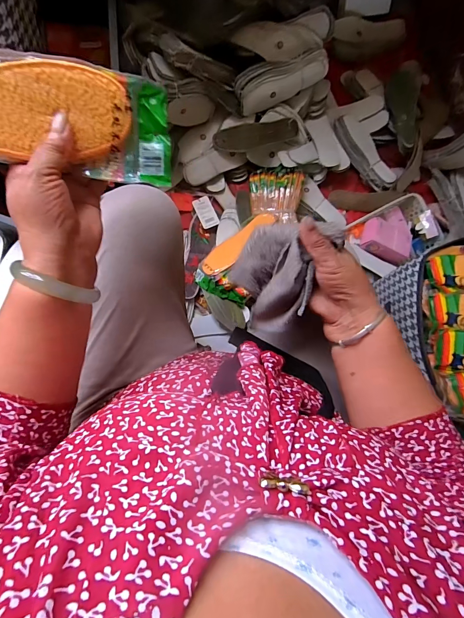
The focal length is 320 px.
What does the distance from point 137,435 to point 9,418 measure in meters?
0.123

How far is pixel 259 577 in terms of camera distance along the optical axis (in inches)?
6.09

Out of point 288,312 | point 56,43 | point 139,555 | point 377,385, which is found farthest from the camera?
point 56,43

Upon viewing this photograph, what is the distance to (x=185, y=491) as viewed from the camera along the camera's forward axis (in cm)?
17.9

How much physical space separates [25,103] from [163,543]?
12.64 inches

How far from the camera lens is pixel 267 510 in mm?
177

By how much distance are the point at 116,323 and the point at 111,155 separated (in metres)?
0.189

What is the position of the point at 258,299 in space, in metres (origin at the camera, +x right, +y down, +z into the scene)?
(0.028, -0.009, 0.373)

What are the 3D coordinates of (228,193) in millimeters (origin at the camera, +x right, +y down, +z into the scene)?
(-14, -310, 882)

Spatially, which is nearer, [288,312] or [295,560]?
[295,560]

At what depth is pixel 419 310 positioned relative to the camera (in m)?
0.594

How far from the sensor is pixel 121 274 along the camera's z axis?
38.5 cm

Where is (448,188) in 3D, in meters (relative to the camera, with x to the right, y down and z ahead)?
(0.605, -0.336, 0.972)

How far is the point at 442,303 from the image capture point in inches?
22.54

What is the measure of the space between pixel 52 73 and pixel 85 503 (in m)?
0.311

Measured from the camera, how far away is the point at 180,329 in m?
0.442

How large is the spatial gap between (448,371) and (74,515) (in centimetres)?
58.8

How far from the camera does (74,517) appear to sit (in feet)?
0.545

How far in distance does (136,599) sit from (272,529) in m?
0.080

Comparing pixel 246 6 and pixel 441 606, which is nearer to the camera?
pixel 441 606

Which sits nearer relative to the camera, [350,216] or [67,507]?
[67,507]

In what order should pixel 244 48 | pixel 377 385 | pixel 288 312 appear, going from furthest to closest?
pixel 244 48 > pixel 288 312 > pixel 377 385

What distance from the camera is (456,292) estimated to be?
0.578 m
